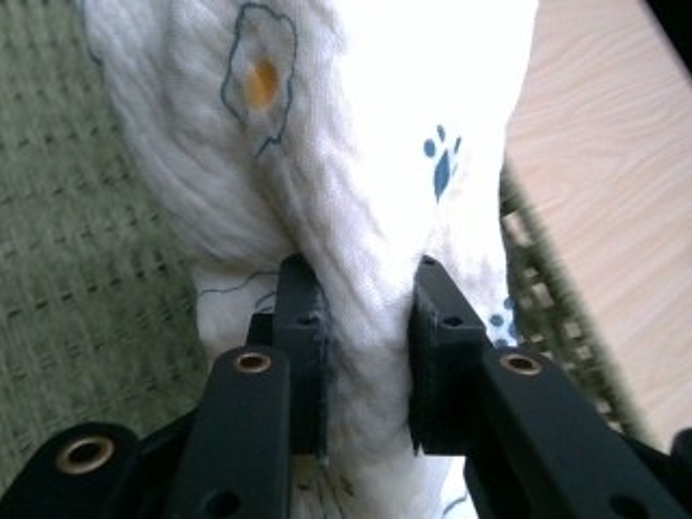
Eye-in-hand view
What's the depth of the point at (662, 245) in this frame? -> 44.8 cm
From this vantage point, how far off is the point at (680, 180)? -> 50.3 cm
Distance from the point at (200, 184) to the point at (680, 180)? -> 55.4 cm
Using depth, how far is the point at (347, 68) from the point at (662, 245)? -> 46.9 cm
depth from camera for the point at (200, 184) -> 10.0 cm
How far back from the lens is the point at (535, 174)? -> 38.9 cm
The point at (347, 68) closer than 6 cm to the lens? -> no
